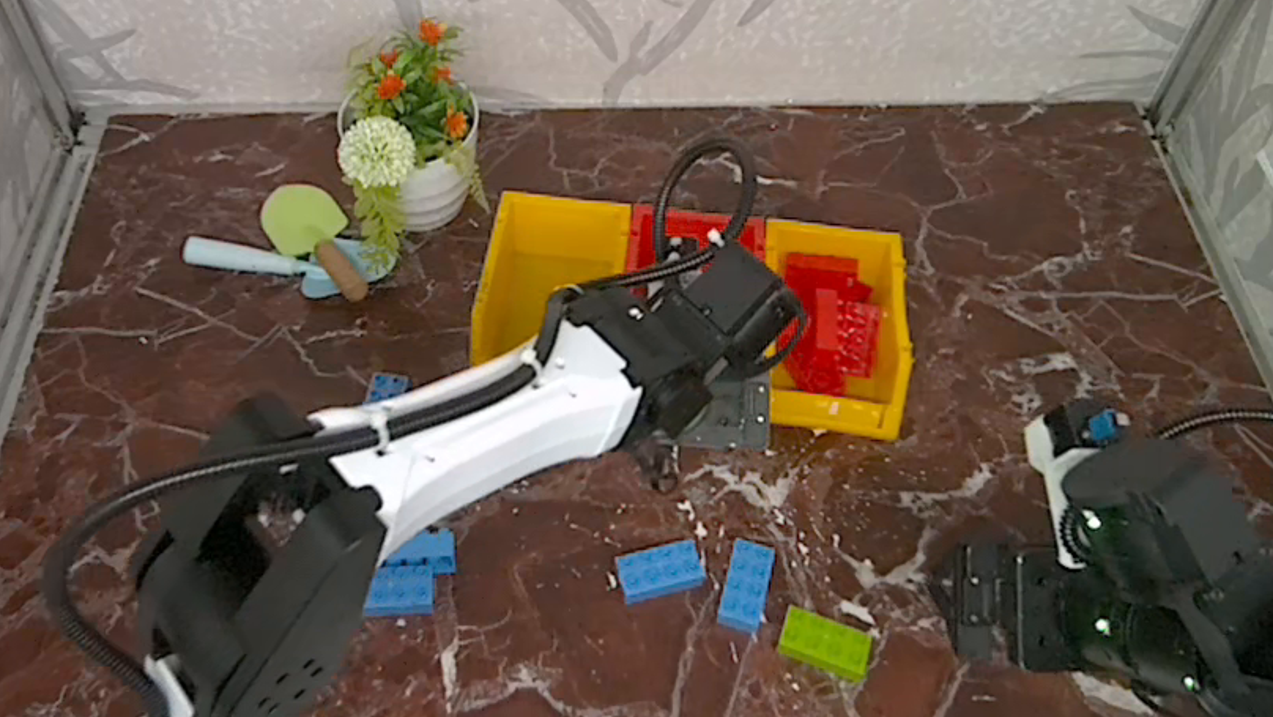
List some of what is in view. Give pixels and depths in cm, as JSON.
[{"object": "blue brick upright", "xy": [741, 605], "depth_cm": 88.1}, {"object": "green toy shovel", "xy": [296, 221], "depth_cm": 113.6}, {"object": "green brick", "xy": [812, 635], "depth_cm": 86.6}, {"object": "potted plant orange flowers", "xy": [408, 137], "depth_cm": 101.1}]
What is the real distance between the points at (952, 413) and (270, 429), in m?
0.68
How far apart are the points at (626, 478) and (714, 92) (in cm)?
47.1
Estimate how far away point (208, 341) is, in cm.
105.6
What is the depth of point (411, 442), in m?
0.53
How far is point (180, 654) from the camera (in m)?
0.51
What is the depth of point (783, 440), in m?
0.99
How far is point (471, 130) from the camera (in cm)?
106.6
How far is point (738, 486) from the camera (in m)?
0.96
